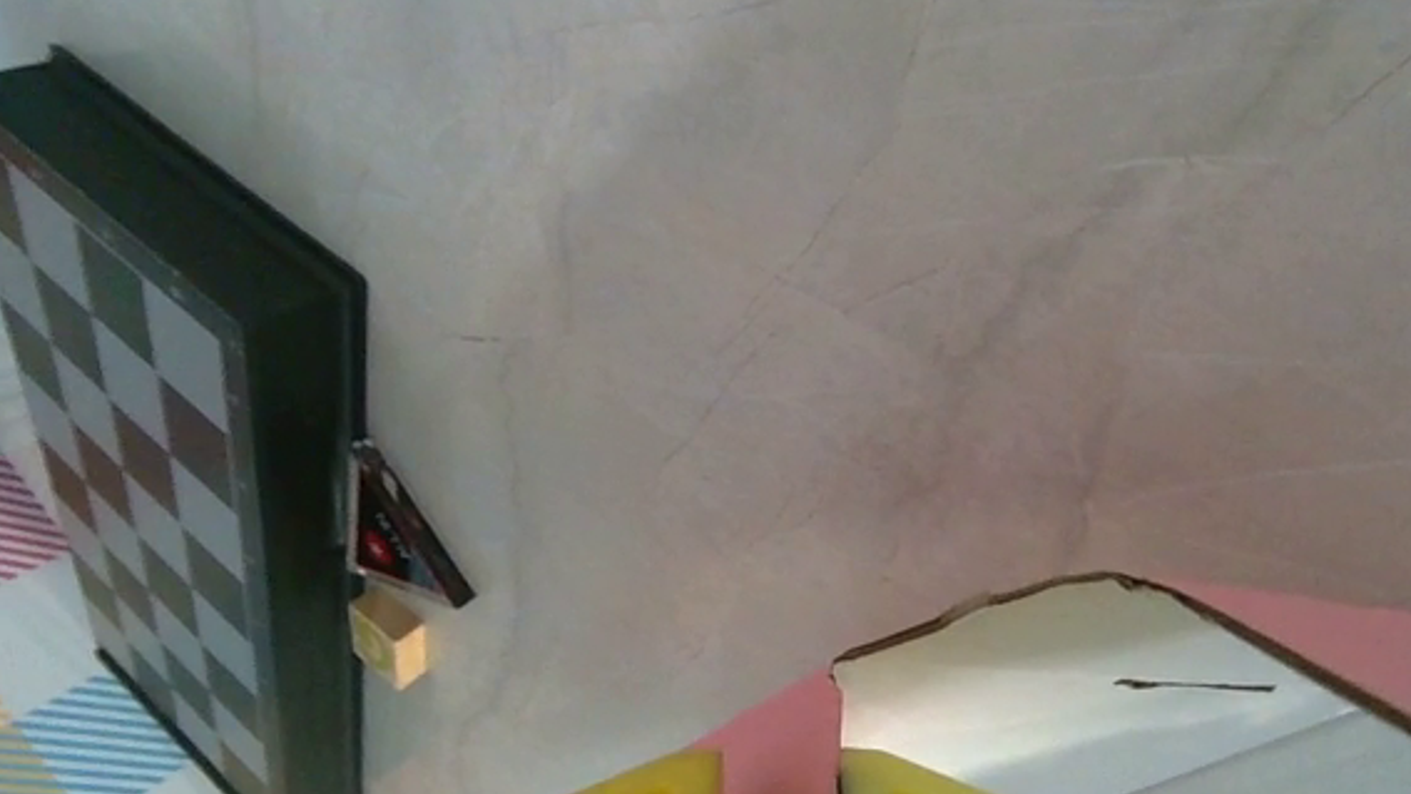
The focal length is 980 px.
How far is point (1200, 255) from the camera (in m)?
0.164
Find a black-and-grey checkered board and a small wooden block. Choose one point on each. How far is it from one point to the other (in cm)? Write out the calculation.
Black-and-grey checkered board: at (123, 374), depth ~ 35.5 cm
Small wooden block: at (389, 630), depth ~ 38.7 cm
Gap in the image plane ~ 13.2 cm
Depth gap = 38.7 - 35.5 = 3.2 cm
Straight-line distance = sqrt(gap in the image plane**2 + depth gap**2) = sqrt(13.2**2 + 3.2**2) = 13.6 cm
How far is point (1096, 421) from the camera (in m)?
0.188
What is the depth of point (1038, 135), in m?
0.171
